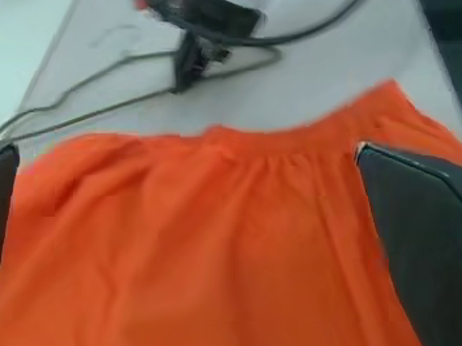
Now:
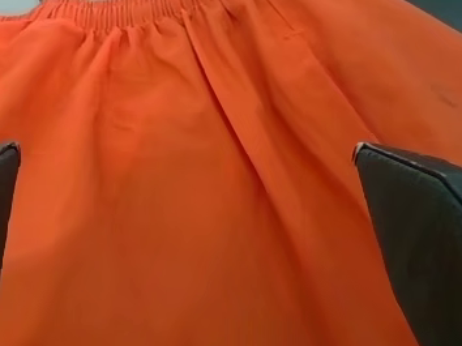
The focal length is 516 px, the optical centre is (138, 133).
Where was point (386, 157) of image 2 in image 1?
on the gripper
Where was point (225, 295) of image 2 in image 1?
out of view
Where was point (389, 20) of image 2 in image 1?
out of view
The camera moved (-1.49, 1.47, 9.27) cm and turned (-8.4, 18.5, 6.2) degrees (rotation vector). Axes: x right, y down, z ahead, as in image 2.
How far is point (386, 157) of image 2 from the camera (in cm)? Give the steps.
Same point in image 1: it moves with the camera, so can't triangulate
Estimated depth: about 9.4 cm
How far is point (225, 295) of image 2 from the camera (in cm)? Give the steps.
Same point in image 1: out of view, so can't triangulate
Estimated depth: about 15.0 cm
